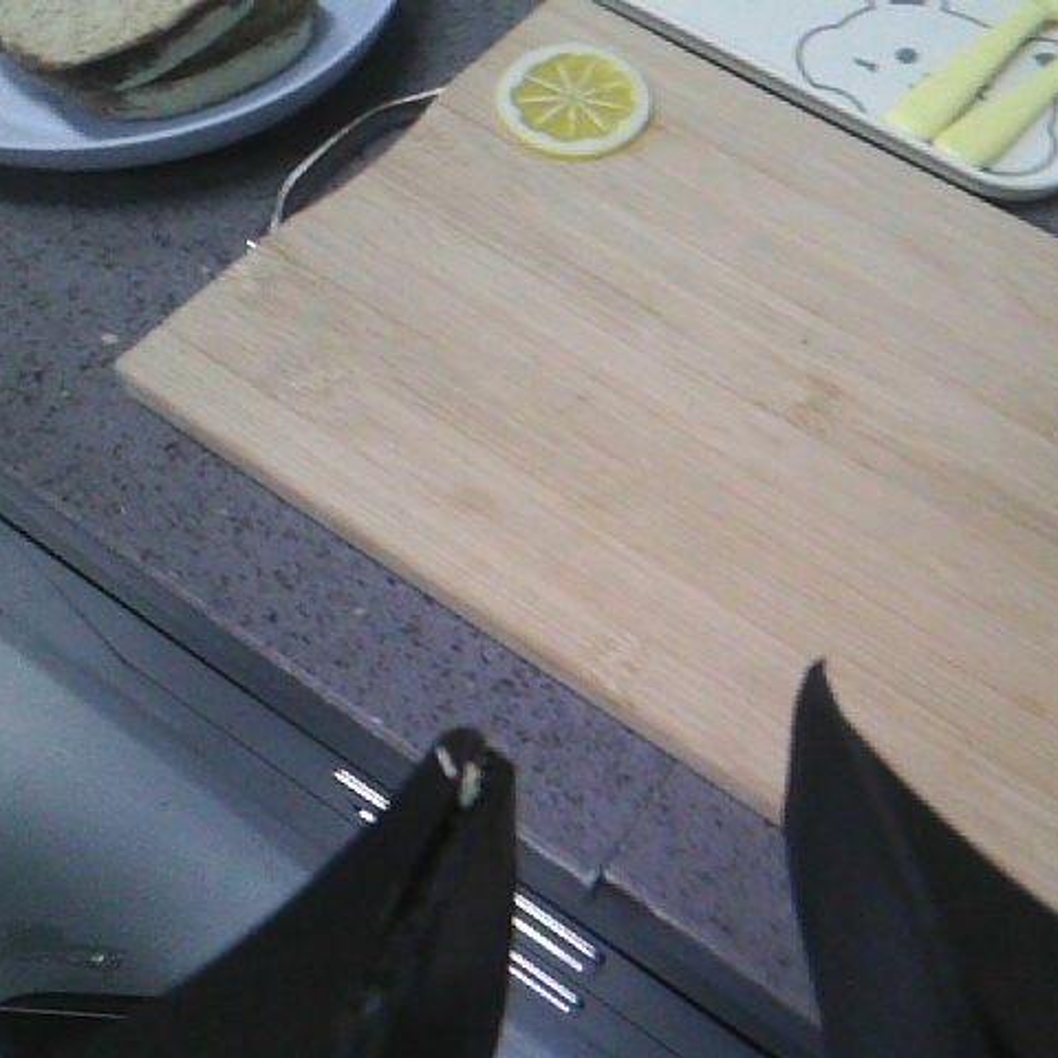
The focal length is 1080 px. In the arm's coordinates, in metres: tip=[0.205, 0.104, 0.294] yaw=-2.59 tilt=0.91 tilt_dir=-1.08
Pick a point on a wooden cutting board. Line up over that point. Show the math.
Wooden cutting board: at (715, 406)
Spot straight below the gripper: (600, 1012)
Gap right in the image ≈ 0.037 m
Gap up in the image ≈ 0.177 m
Image right, in the arm's axes = (cos(yaw), sin(yaw)) = (cos(-2.59), sin(-2.59)) = (-0.852, -0.524)
Image up, in the arm's axes = (-sin(yaw), cos(yaw)) = (0.524, -0.852)
Move = gap right × image right + gap up × image up = 0.037 × (-0.852, -0.524) + 0.177 × (0.524, -0.852) = (0.061, -0.170) m
Target = tip + move = (0.205, 0.104) + (0.061, -0.170) = (0.266, -0.066) m
Distance to move = √(0.061² + (-0.170)²) = 0.181 m
Lined up before the move (within 0.02 m)? 0.181 ≥ 0.02, so no
